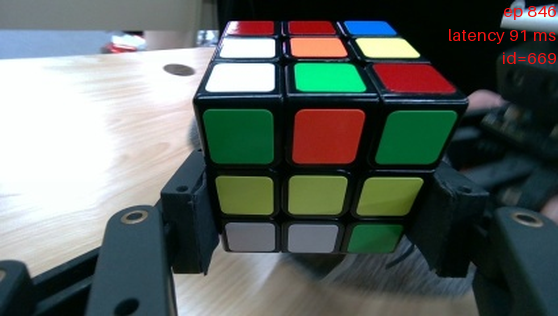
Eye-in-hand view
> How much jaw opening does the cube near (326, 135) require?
62mm.
